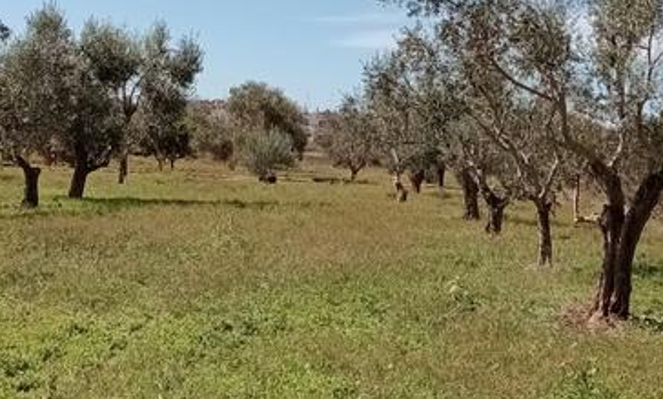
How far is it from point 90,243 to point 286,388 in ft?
62.1

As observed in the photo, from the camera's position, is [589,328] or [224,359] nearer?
[224,359]

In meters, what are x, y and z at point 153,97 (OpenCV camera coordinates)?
(-12.19, -7.01, 62.90)

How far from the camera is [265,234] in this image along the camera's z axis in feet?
121

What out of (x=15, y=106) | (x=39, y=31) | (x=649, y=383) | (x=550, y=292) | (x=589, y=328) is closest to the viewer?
(x=649, y=383)

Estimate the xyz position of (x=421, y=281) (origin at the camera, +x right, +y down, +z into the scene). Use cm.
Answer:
(247, 227, 2612)

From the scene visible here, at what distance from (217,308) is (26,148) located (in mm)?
29554

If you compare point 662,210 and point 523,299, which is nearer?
point 523,299

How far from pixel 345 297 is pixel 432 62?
6764mm

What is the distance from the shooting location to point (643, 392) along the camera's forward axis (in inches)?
583

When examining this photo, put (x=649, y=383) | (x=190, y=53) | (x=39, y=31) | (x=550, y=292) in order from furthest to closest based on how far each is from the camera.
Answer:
(x=190, y=53), (x=39, y=31), (x=550, y=292), (x=649, y=383)

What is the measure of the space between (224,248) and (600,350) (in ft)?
52.4

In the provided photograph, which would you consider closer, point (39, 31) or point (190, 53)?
point (39, 31)

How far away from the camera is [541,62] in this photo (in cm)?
2031

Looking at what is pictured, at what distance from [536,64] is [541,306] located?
6.32 meters

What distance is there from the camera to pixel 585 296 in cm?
2547

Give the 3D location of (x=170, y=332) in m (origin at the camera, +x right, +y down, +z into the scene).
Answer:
(-3.14, 2.60, 17.91)

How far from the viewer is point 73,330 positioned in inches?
700

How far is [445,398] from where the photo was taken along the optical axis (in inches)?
548

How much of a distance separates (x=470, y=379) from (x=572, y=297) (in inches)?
422

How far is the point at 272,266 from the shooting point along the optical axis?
2757 centimetres

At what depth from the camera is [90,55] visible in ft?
186

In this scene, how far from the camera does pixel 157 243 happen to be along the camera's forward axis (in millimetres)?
32348
